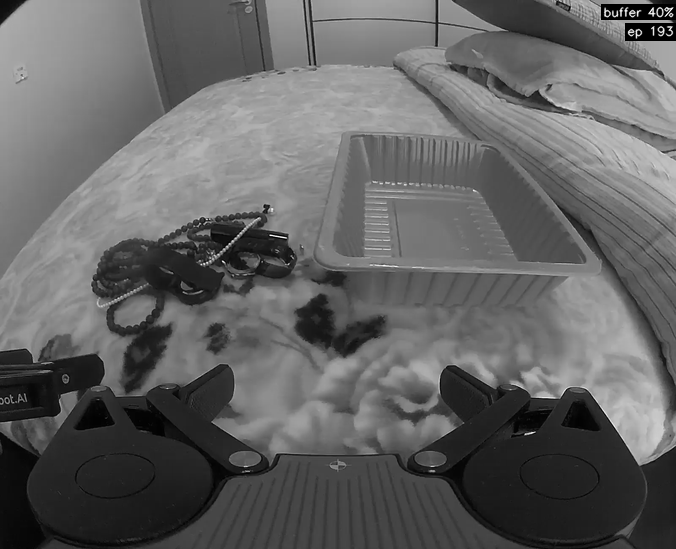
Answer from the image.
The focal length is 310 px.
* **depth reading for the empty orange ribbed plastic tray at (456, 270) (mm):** 188
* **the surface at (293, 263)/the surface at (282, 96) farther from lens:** surface at (282, 96)
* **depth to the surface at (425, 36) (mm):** 1611
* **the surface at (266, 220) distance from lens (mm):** 341
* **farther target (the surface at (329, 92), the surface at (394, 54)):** surface at (394, 54)
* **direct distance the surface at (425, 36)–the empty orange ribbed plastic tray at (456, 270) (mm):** 2349
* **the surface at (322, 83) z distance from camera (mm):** 869
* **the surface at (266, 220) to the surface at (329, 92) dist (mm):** 672
